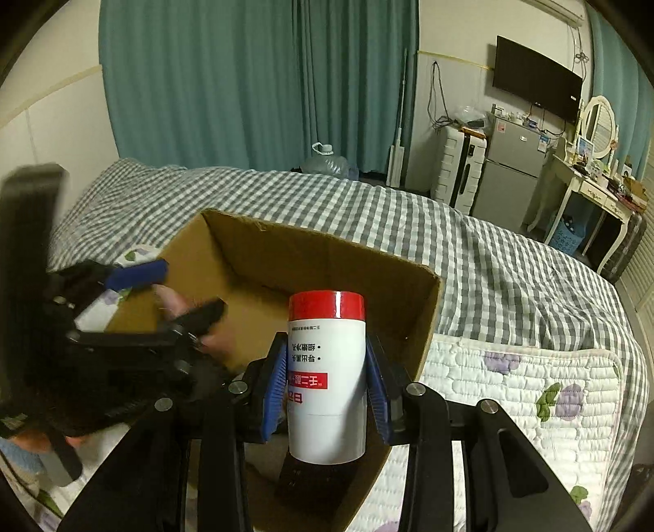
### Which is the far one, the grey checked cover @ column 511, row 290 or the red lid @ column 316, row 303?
the grey checked cover

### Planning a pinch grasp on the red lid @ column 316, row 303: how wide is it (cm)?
1.1 cm

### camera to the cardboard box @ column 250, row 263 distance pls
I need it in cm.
24.7 cm

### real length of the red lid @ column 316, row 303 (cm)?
3.0 cm

